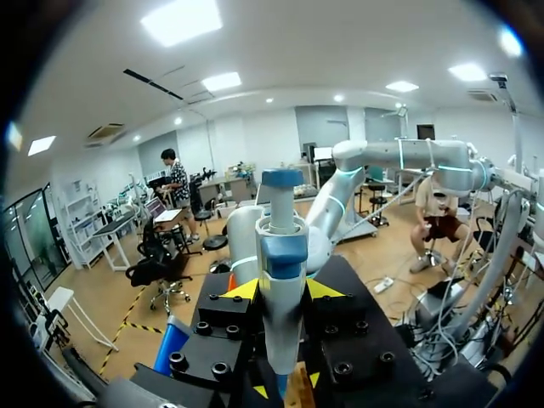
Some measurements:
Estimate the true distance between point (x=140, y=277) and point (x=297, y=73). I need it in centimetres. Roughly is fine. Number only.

371

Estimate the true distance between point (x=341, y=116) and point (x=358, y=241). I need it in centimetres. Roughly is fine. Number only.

446

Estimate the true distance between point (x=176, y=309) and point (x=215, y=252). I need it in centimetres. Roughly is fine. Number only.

117

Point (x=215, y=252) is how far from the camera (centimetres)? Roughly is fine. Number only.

253

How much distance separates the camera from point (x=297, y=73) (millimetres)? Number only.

2504

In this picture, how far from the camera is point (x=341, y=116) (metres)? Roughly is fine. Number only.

4.92

